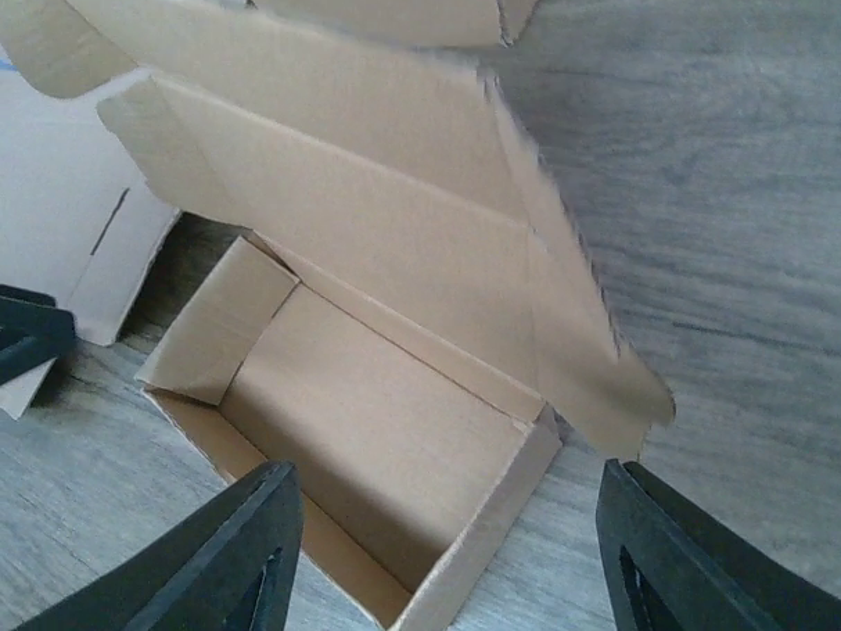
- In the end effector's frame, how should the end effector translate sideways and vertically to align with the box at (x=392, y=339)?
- 2.9 centimeters left and 6.6 centimeters down.
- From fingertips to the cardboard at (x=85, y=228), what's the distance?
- 43.9 centimeters.
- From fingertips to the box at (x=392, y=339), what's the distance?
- 18.6 centimeters.
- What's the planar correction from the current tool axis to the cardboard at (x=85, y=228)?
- 28.5 centimeters left and 5.7 centimeters down.
